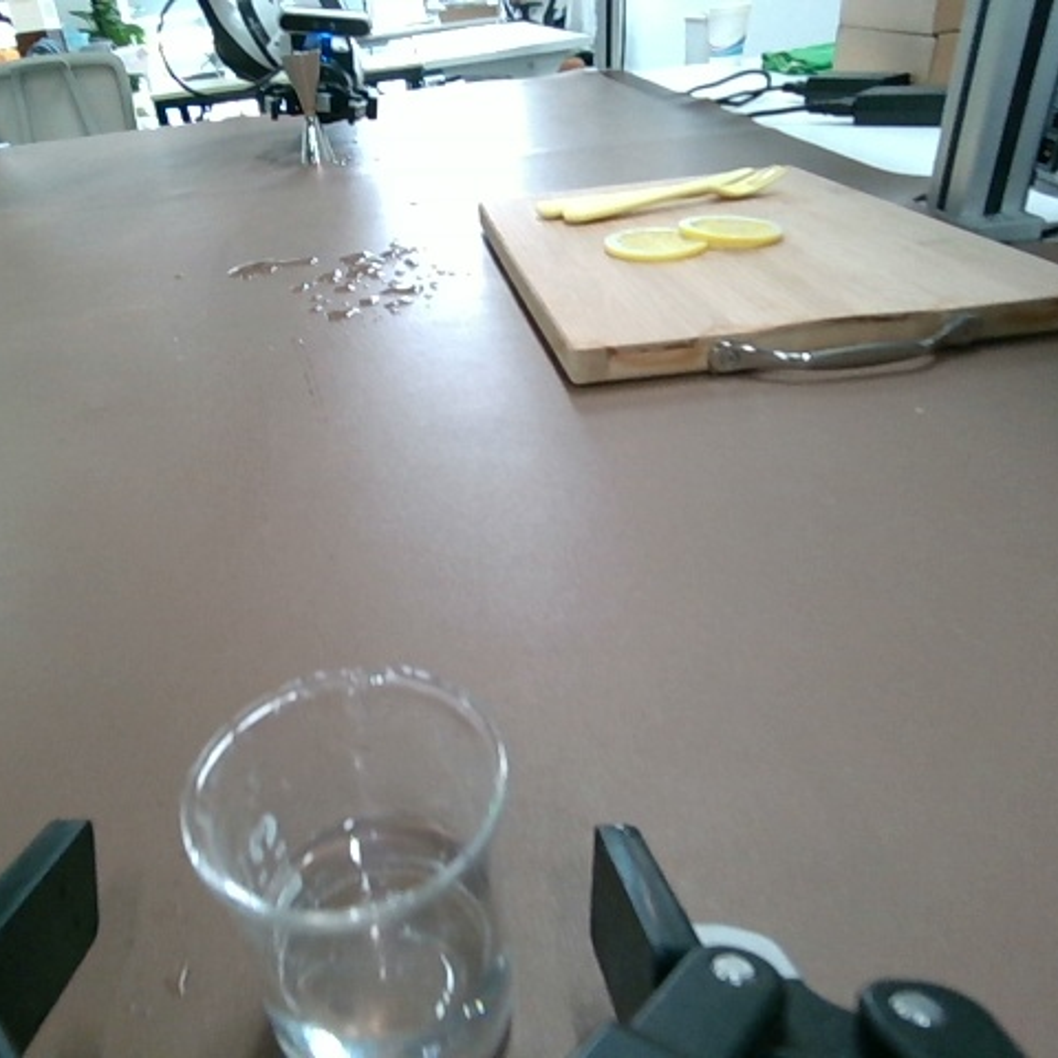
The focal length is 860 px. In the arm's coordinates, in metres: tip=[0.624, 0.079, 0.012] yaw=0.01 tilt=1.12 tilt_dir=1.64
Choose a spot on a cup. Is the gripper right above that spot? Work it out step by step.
Cup: at (342, 810)
Going straight down, the gripper lands at: (367, 898)
Offset right in the picture ≈ -0.006 m
Offset up in the picture ≈ 0.023 m
Picture right, in the arm's axes = (cos(yaw), sin(yaw)) = (cos(0.01), sin(0.01)) = (1.000, 0.010)
Picture up, in the arm's axes = (-sin(yaw), cos(yaw)) = (-0.010, 1.000)
Move = offset right * picture right + offset up * picture up = -0.006 * (1.000, 0.010) + 0.023 * (-0.010, 1.000) = (-0.006, 0.023) m
New position = tip + move = (0.624, 0.079) + (-0.006, 0.023) = (0.618, 0.102) m
Distance to move = sqrt((-0.006)^2 + 0.023^2) = 0.024 m
Lined up (within 0.02 m)? 0.024 >= 0.02, so no
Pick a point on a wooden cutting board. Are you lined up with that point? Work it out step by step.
Wooden cutting board: at (867, 270)
Going straight down, the gripper lands at: (367, 898)
Offset right in the picture ≈ 0.242 m
Offset up in the picture ≈ 0.316 m
Picture right, in the arm's axes = (cos(yaw), sin(yaw)) = (cos(0.01), sin(0.01)) = (1.000, 0.010)
Picture up, in the arm's axes = (-sin(yaw), cos(yaw)) = (-0.010, 1.000)
Move = offset right * picture right + offset up * picture up = 0.242 * (1.000, 0.010) + 0.316 * (-0.010, 1.000) = (0.239, 0.318) m
New position = tip + move = (0.624, 0.079) + (0.239, 0.318) = (0.863, 0.397) m
Distance to move = sqrt(0.239^2 + 0.318^2) = 0.398 m
Lined up (within 0.02 m)? 0.398 >= 0.02, so no
